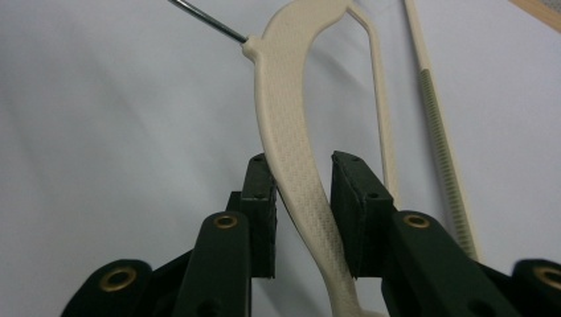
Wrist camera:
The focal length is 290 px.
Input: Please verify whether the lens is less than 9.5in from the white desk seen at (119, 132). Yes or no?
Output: Yes.
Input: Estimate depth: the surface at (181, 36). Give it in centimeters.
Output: 18.1
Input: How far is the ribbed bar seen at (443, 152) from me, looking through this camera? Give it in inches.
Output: 6.3
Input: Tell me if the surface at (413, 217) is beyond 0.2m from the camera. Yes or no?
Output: No.
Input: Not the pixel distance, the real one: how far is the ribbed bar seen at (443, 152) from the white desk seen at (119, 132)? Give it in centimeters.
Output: 17.2
